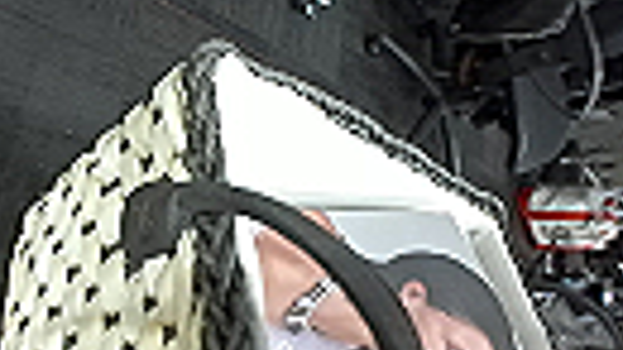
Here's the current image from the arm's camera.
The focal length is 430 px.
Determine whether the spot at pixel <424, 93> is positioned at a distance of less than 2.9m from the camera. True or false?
True.
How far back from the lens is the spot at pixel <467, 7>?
It's roughly 1.262m from the lens.
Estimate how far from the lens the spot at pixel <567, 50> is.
About 1.031m from the camera.
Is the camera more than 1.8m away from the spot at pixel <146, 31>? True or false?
False.
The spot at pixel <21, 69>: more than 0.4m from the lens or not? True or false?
True.
